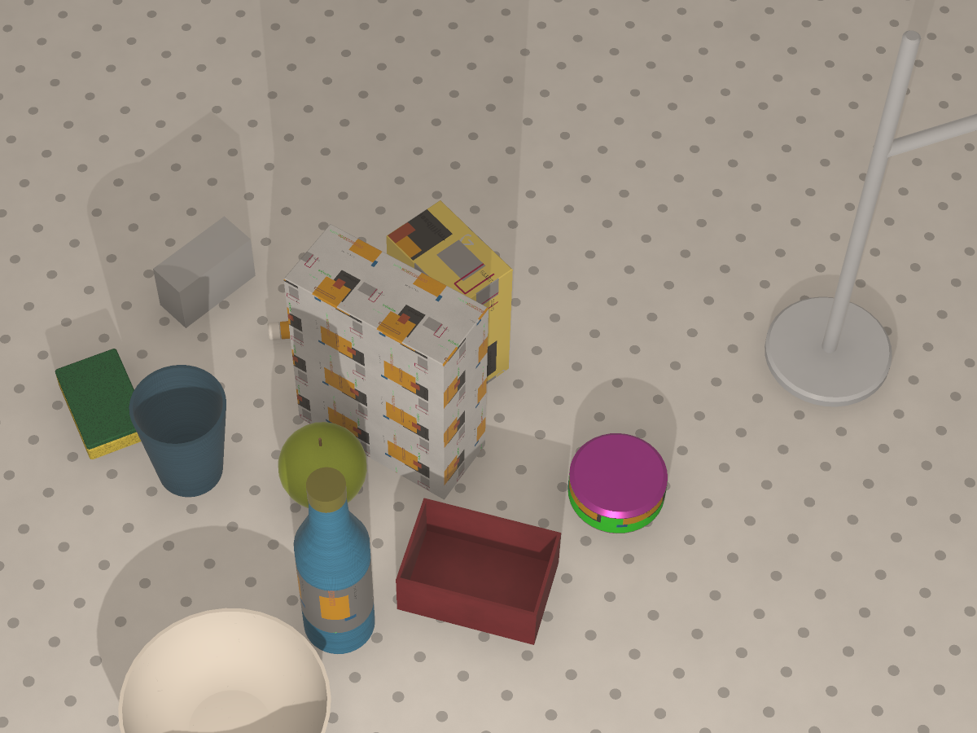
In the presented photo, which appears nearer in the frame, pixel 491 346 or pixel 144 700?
pixel 144 700

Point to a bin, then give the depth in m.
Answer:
(478, 571), 1.831 m

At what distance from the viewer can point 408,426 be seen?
1.805 metres

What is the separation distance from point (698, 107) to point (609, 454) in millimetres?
433

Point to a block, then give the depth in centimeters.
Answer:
(204,271), 193.1 centimeters

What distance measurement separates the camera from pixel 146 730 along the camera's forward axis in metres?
1.727

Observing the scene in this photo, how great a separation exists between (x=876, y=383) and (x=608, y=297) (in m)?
0.258

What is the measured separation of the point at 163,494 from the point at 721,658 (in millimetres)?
502

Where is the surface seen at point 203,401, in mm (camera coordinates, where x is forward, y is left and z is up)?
(1846, 245, -30)

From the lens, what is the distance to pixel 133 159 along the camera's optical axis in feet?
6.800

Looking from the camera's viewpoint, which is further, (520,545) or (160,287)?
(160,287)

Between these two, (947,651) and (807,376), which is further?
(807,376)

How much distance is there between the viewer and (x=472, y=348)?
173.6 centimetres

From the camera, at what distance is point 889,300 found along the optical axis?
199.4 cm

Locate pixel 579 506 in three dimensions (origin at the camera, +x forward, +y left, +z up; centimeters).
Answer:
(184.6, -7.8, -12.0)

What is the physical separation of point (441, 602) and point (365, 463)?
145 millimetres

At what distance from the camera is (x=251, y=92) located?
2.120 meters

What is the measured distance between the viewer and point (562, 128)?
2101 mm

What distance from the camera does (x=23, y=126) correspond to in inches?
82.38
